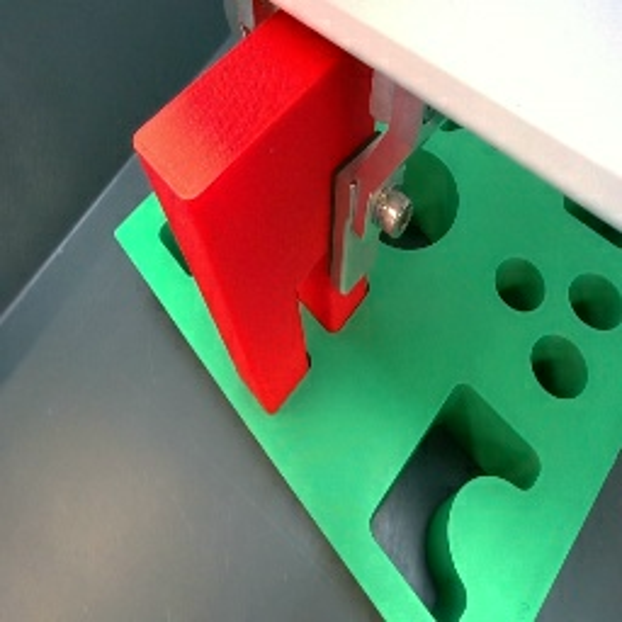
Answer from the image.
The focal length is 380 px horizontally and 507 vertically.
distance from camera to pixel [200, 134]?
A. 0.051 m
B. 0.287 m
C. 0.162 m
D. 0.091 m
D.
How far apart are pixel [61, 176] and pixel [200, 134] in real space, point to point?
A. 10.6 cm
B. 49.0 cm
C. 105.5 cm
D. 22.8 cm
D.
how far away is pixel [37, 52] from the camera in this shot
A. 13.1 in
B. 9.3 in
B.
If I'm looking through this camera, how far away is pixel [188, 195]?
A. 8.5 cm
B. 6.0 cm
A.
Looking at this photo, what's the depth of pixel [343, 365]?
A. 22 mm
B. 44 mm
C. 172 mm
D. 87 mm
C.
